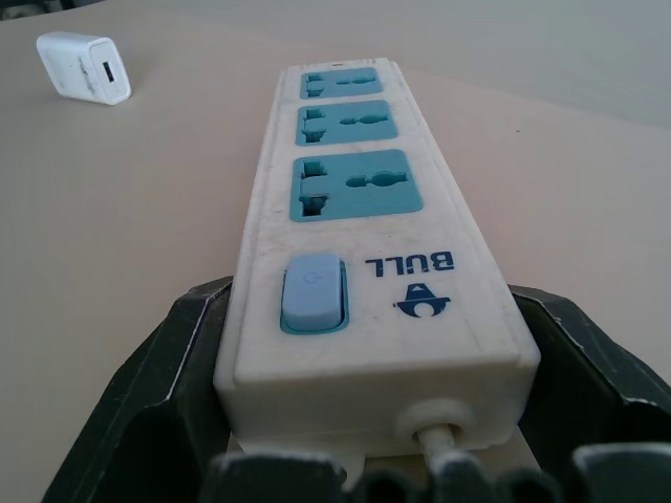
1. With the gripper opened to 0.021 m, will the blue switch at (312, 309) fit between the fingers? Answer in JSON.
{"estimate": true}
2. From the camera's point of view, is the blue switch at (312, 309) or the white charger at (82, 63) farther away? Answer in JSON.
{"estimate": "white charger"}
3. Give me the range from the camera to the power strip at (375, 330). Report lengths in meters. Answer in JSON.
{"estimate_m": 0.070}
